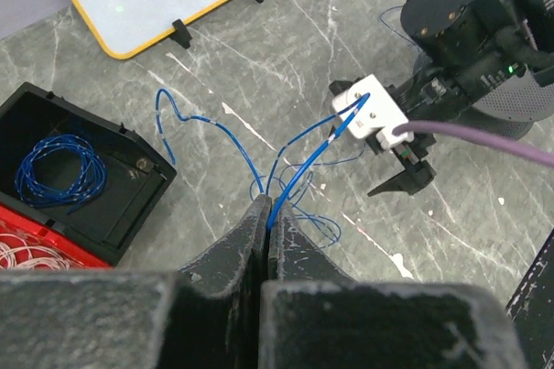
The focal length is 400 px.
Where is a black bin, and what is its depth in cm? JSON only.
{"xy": [35, 114], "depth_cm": 43.8}
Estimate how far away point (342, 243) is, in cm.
47.1
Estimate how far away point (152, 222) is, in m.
0.45
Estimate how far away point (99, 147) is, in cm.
46.6
